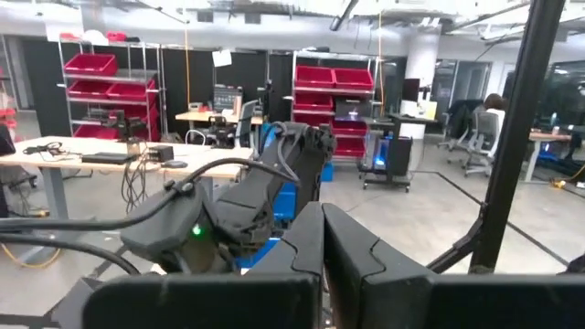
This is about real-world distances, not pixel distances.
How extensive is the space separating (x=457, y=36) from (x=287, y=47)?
3.074 m

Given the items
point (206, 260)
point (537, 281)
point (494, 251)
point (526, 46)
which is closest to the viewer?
point (537, 281)

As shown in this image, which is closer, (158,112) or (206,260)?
(206,260)

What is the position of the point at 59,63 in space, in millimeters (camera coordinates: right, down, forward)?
(-3401, -1499, 4231)

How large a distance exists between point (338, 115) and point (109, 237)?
3.158m

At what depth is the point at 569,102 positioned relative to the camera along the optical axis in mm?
4421

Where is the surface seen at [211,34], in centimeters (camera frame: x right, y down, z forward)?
(-141.4, -225.6, 499.7)

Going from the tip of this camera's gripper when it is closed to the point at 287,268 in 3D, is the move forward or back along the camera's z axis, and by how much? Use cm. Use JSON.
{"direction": "back", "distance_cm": 4.8}

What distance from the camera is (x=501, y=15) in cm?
474.7

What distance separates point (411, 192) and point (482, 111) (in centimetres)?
198.7

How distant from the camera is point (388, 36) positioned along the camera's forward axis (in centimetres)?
516.7

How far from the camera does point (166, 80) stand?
15.049ft

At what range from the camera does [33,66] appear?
13.836 feet

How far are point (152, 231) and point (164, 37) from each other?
18.318 feet

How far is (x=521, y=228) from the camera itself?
3070 millimetres

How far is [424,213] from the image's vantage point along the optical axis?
130.31 inches

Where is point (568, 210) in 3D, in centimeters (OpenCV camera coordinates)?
(337.5, 53.8, 361.4)

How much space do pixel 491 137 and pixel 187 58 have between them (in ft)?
16.044

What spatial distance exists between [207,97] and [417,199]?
3.442 m

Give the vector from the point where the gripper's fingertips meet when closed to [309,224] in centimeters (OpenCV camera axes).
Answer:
(-0.6, -0.2, -2.4)

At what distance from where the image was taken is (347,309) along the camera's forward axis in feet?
0.234

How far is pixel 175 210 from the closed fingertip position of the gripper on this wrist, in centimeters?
20.2

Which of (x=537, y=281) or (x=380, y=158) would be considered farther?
(x=380, y=158)

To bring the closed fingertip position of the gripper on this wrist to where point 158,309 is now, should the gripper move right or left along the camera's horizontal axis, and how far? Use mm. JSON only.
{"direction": "left", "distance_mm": 26}

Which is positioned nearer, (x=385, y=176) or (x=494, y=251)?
(x=494, y=251)

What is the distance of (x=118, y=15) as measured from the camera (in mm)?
4830

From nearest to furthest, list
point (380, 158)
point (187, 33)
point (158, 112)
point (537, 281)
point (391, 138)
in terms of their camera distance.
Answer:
point (537, 281) < point (391, 138) < point (380, 158) < point (158, 112) < point (187, 33)
